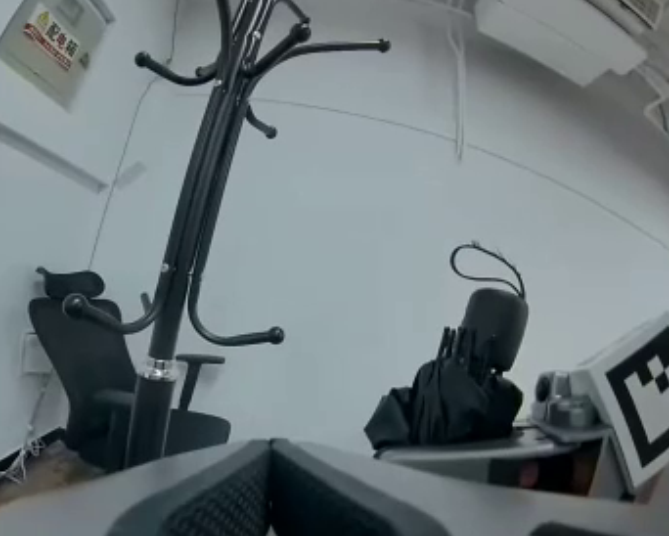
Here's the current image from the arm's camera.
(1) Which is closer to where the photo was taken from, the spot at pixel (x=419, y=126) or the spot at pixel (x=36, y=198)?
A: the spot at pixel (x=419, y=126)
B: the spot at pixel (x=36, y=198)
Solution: B
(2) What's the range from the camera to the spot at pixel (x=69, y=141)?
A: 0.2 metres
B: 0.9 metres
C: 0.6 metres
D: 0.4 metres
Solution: B
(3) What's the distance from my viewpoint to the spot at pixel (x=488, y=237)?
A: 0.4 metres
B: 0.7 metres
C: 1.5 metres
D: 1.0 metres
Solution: C
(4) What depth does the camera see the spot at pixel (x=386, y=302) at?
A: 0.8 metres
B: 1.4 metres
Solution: B
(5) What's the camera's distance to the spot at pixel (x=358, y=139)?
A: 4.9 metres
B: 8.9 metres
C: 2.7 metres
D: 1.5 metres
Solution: D
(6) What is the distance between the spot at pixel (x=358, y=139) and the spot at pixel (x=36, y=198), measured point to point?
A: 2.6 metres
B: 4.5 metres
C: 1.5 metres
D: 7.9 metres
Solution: C
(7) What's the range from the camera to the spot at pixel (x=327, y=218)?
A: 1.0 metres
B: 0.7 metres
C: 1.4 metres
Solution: C
